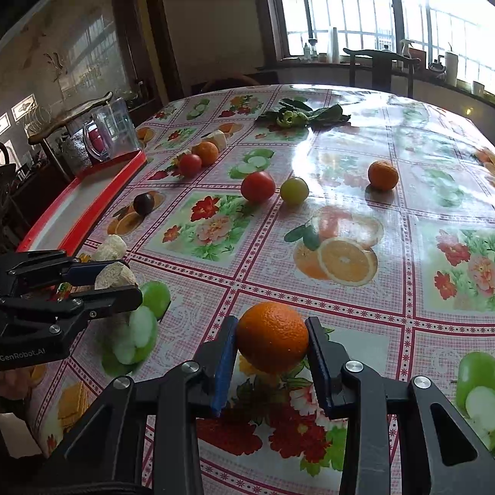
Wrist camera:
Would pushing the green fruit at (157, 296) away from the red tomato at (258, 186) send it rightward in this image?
no

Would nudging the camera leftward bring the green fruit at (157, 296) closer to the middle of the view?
yes

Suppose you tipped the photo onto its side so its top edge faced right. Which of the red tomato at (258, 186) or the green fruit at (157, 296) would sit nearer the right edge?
the red tomato

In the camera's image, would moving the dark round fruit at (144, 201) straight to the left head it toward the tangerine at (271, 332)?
no

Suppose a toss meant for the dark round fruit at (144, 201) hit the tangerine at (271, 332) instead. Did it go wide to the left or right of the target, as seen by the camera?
right

